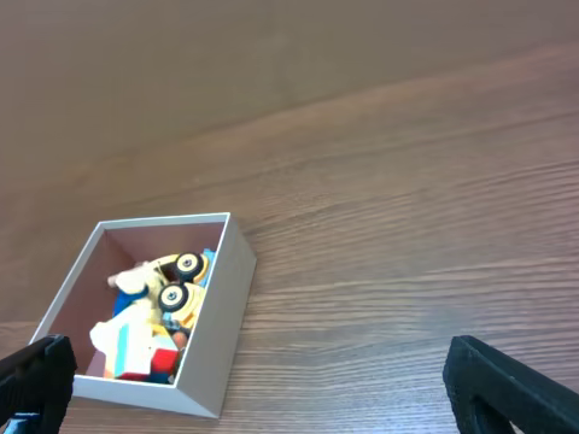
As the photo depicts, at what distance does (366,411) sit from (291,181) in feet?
1.062

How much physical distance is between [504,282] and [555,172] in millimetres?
159

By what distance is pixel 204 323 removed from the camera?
360 mm

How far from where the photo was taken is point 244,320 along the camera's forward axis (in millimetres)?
442

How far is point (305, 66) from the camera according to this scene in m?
0.642

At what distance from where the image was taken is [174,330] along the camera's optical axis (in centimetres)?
40.4

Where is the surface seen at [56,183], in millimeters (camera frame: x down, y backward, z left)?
(-69, -768, 485)

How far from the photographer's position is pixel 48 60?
624 millimetres

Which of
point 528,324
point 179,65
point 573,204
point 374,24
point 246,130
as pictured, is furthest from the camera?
point 246,130

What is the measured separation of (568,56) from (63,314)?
0.750 meters

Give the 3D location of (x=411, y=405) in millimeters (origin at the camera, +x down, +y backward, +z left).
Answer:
(162, -344, -104)

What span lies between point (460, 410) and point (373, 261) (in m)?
0.363

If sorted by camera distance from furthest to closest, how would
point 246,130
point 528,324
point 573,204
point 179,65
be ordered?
point 246,130, point 179,65, point 573,204, point 528,324

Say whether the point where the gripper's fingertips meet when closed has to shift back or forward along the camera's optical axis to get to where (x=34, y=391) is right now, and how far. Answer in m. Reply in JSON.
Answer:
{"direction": "back", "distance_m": 0.018}

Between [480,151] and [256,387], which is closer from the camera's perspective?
[256,387]

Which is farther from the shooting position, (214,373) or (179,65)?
(179,65)

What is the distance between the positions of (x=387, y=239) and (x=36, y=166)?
757 millimetres

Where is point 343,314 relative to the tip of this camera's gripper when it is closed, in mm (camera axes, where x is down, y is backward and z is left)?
(67, -322, -64)

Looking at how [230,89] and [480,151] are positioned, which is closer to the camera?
[480,151]

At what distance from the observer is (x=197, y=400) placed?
0.339 meters

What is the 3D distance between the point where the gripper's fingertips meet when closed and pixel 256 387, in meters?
0.323

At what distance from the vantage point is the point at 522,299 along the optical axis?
1.246 feet

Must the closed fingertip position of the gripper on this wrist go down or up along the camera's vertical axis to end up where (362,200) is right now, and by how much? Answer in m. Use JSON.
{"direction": "up", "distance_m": 0.055}

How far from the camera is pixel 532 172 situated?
47.0cm

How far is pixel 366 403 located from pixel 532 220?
0.258 metres

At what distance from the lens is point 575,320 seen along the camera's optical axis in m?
0.358

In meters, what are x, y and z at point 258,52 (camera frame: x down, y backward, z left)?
(-0.264, -0.623, 0.051)
